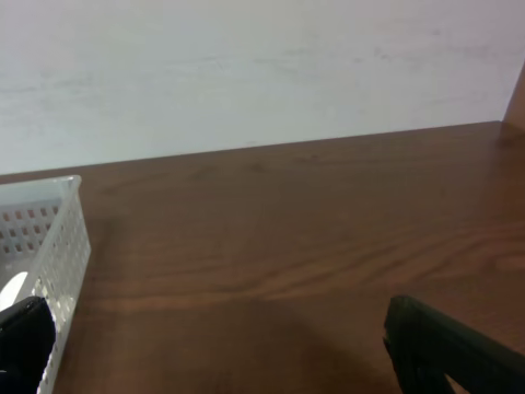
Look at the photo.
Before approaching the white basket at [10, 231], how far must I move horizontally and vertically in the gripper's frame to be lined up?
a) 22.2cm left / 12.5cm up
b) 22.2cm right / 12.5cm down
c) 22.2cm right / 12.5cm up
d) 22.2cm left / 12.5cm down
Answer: d
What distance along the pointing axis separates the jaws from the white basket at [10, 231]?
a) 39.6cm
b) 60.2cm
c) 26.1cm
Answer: c
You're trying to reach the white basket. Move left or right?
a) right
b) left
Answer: b
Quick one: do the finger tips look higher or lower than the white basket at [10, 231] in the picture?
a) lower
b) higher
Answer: a
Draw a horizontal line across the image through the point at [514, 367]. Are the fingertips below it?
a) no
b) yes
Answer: a
